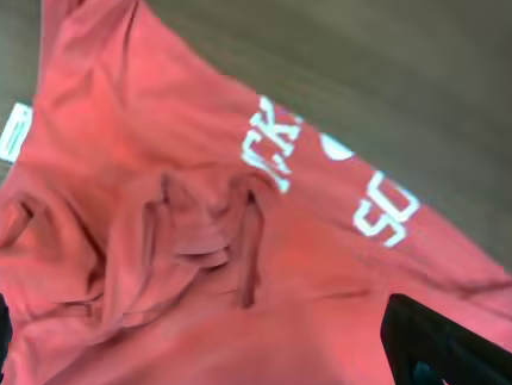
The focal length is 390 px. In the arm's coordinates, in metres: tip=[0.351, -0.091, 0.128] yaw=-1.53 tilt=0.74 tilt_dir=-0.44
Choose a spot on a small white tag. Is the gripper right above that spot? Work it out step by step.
Small white tag: at (12, 131)
Going straight down, the gripper lands at: (105, 275)
Offset right in the picture ≈ -0.056 m
Offset up in the picture ≈ 0.079 m
Picture right, in the arm's axes = (cos(yaw), sin(yaw)) = (cos(-1.53), sin(-1.53)) = (0.041, -0.999)
Picture up, in the arm's axes = (-sin(yaw), cos(yaw)) = (0.999, 0.041)
Move = offset right × picture right + offset up × picture up = -0.056 × (0.041, -0.999) + 0.079 × (0.999, 0.041) = (0.077, 0.059) m
New position = tip + move = (0.351, -0.091) + (0.077, 0.059) = (0.428, -0.032) m
Length of the move = √(0.077² + 0.059²) = 0.097 m
Lined up (within 0.02 m)? 0.097 ≥ 0.02, so no
